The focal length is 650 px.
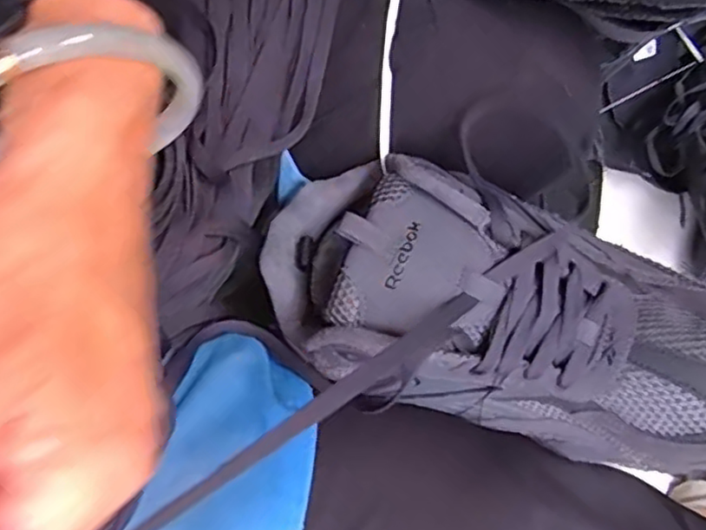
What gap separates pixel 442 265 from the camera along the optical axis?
0.948 ft

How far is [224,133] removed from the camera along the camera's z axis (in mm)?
336

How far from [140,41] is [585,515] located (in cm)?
36.3

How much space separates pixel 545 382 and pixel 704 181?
1.402 feet

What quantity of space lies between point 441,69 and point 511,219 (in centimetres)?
8.6

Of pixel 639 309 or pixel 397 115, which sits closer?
pixel 639 309

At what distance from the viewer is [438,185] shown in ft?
0.979

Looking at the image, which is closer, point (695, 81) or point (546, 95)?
point (546, 95)

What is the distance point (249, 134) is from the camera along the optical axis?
339 millimetres

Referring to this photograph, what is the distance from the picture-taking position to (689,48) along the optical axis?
65.2 cm

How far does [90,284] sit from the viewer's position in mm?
152

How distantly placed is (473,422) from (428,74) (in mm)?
181

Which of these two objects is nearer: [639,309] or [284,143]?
[639,309]

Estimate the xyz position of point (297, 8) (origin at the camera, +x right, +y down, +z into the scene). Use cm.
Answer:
(-2.9, -13.5, 33.6)

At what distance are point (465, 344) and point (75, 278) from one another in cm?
18.4

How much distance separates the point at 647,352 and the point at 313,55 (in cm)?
21.7

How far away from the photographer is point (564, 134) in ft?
1.033

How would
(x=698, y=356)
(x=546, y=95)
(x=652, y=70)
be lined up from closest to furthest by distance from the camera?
(x=698, y=356) → (x=546, y=95) → (x=652, y=70)

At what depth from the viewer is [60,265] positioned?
0.148 m

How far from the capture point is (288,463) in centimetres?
31.1

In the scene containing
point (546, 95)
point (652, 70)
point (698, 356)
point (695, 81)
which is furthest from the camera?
point (652, 70)

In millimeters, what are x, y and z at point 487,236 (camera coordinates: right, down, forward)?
(61, -13, 294)

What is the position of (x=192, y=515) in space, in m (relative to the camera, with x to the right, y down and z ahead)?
(-0.072, 0.113, 0.307)
